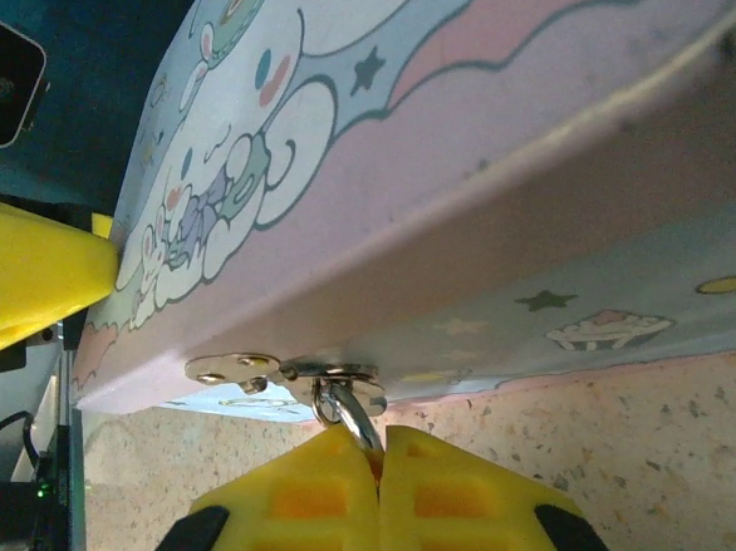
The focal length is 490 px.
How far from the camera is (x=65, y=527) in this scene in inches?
15.28

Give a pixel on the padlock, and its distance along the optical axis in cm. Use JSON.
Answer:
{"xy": [347, 413], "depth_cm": 8.7}

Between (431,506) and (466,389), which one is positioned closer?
(431,506)

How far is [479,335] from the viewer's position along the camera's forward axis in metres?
0.07

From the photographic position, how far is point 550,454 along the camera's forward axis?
0.10m

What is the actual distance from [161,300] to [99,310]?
0.189 ft

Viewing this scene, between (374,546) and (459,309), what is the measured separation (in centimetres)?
3.0

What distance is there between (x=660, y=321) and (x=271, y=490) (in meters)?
0.06

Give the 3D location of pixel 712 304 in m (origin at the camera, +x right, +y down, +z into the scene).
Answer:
(0.045, 0.004, 0.063)

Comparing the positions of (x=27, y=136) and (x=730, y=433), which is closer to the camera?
(x=730, y=433)

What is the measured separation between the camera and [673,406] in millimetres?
87

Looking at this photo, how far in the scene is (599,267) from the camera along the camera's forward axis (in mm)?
53

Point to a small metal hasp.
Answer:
(264, 370)

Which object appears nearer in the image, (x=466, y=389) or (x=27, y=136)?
(x=466, y=389)

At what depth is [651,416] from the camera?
0.09 meters

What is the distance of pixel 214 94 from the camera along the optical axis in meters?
0.10

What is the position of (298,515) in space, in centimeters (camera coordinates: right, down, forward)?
(-1.0, 3.6, 7.4)

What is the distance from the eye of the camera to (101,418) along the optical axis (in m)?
0.41
